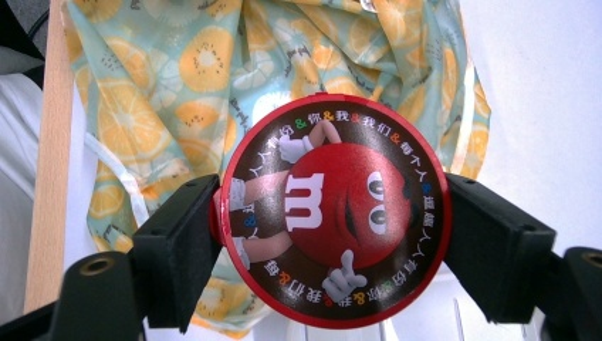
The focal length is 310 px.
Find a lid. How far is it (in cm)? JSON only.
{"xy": [335, 210], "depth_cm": 8.4}
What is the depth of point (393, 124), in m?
0.09
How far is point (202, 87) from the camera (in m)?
0.21
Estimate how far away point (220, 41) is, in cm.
20.9
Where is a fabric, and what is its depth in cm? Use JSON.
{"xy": [189, 66], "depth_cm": 21.8}
